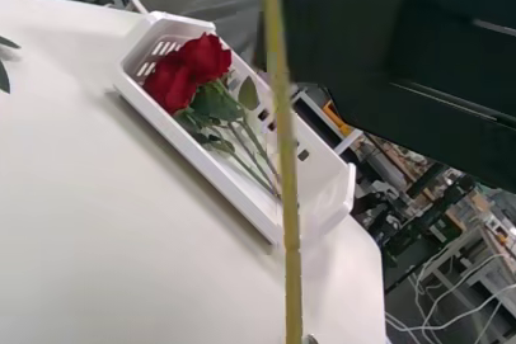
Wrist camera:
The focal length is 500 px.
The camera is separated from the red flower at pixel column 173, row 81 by 67.0 cm.
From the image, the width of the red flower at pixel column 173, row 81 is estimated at 5.9 cm.
